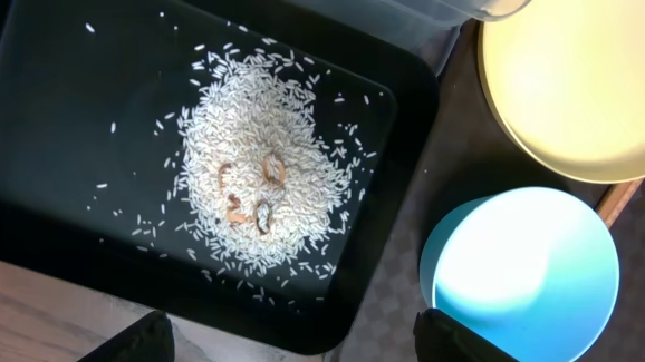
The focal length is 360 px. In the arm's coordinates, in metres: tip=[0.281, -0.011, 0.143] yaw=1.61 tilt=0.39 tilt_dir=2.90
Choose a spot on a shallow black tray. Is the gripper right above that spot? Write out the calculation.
Shallow black tray: pixel (5, 232)
Where the gripper would land: (266, 234)
Offset right in the image: about -0.162 m
Offset up in the image: about 0.002 m
Image right, in the arm's axes = (cos(yaw), sin(yaw)) = (cos(1.61), sin(1.61)) = (-0.039, 0.999)
Image up, in the arm's axes = (-sin(yaw), cos(yaw)) = (-0.999, -0.039)
Move = offset right * image right + offset up * image up = -0.162 * (-0.039, 0.999) + 0.002 * (-0.999, -0.039) = (0.004, -0.162) m
New position = tip + move = (0.281, -0.011) + (0.004, -0.162) = (0.285, -0.173) m
Length of the move = sqrt(0.004^2 + (-0.162)^2) = 0.162 m
Lined up (within 0.02 m)? 0.162 >= 0.02, so no
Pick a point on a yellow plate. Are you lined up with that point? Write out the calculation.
Yellow plate: pixel (562, 54)
Where the gripper would land: (266, 234)
Offset right in the image: about 0.203 m
Offset up in the image: about 0.123 m
Image right, in the arm's axes = (cos(yaw), sin(yaw)) = (cos(1.61), sin(1.61)) = (-0.039, 0.999)
Image up, in the arm's axes = (-sin(yaw), cos(yaw)) = (-0.999, -0.039)
Move = offset right * image right + offset up * image up = 0.203 * (-0.039, 0.999) + 0.123 * (-0.999, -0.039) = (-0.131, 0.198) m
New position = tip + move = (0.281, -0.011) + (-0.131, 0.198) = (0.150, 0.187) m
Length of the move = sqrt((-0.131)^2 + 0.198^2) = 0.237 m
Lined up (within 0.02 m)? 0.237 >= 0.02, so no
